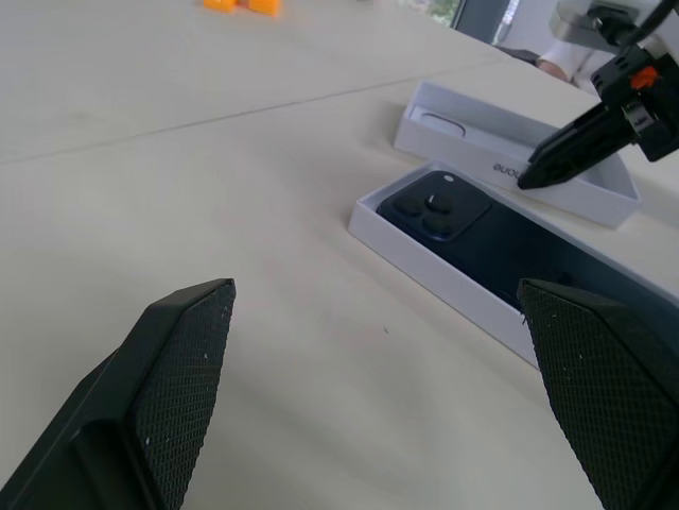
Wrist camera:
Seen from the camera, the surface at (x=327, y=210) lies at a depth of 23.0 cm.
Checking the surface at (x=156, y=324) against the surface at (x=642, y=112), the farther from the camera turns out to be the surface at (x=642, y=112).
The range from the camera to the surface at (x=352, y=422) is 14.1 cm.
The surface at (x=240, y=29) sits 41.9 cm from the camera.
The camera sees the surface at (x=155, y=442) at a depth of 6.1 cm.
Judging by eye, the surface at (x=648, y=112) is 23.1 cm from the camera.
